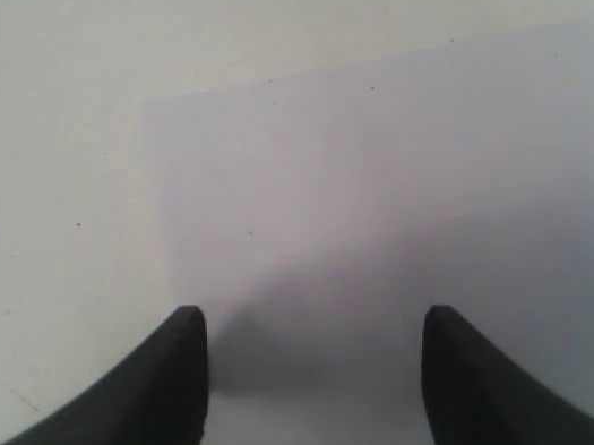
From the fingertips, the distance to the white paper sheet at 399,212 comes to 40 millimeters.
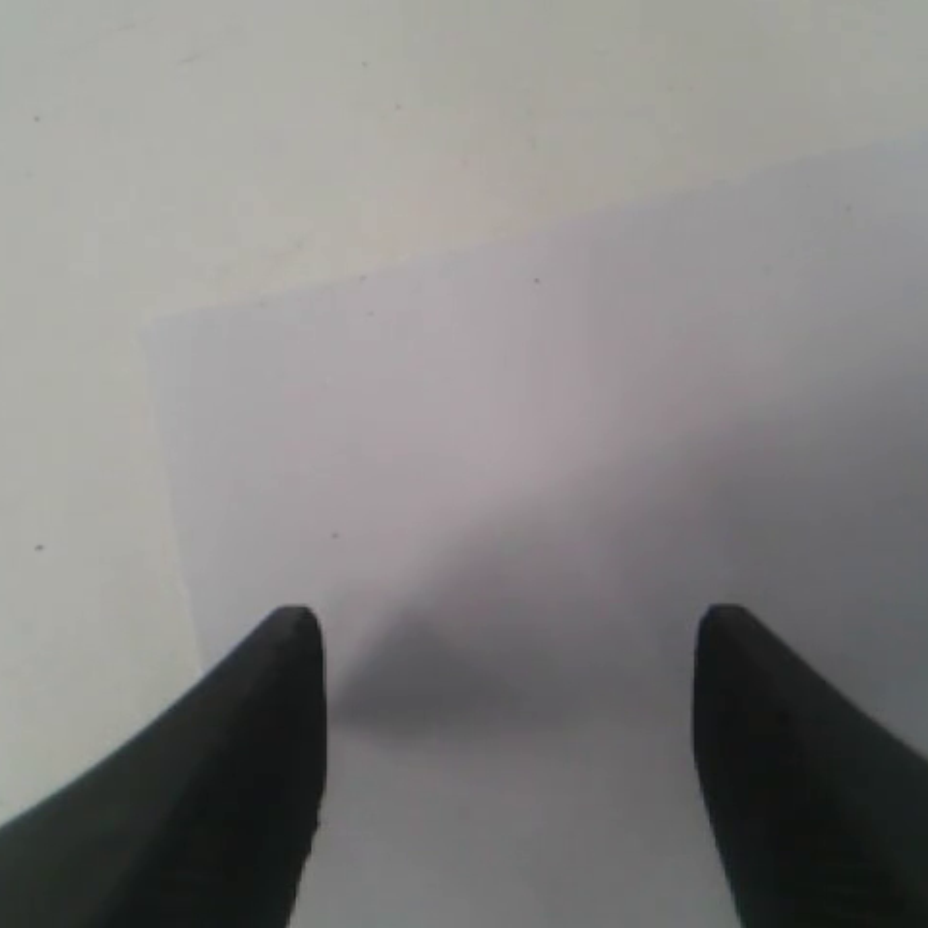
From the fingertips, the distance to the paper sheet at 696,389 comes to 52 millimeters.
